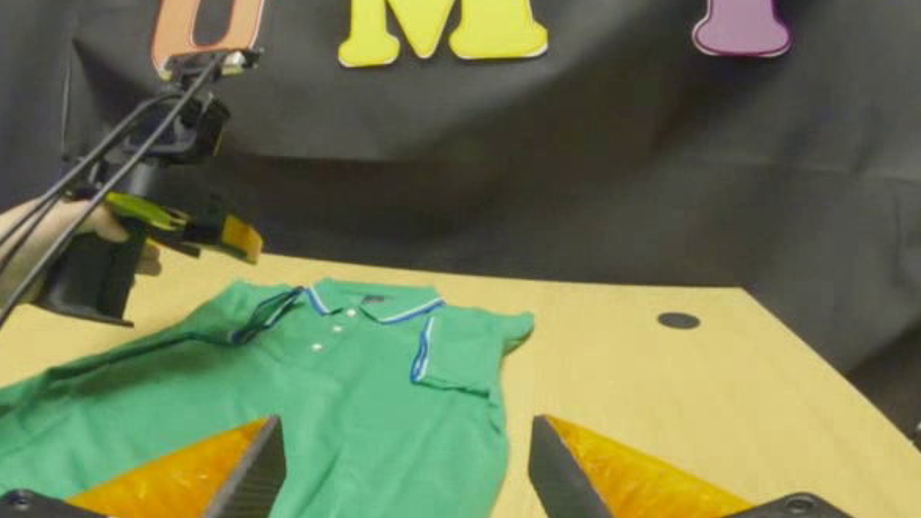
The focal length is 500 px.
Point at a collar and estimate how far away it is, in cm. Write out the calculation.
Pixel: (391, 305)
Endpoints: (306, 297), (436, 308)
Apparent size = sqrt((436 - 306)^2 + (308 - 297)^2) = 130 px
Actual size: about 15.5 cm
Depth = focal length * actual size / apparent size = 500 * 15.5 / 130 = 59.6 cm
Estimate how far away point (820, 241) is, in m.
0.518
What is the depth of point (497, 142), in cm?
69.7
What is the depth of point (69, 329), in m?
0.449
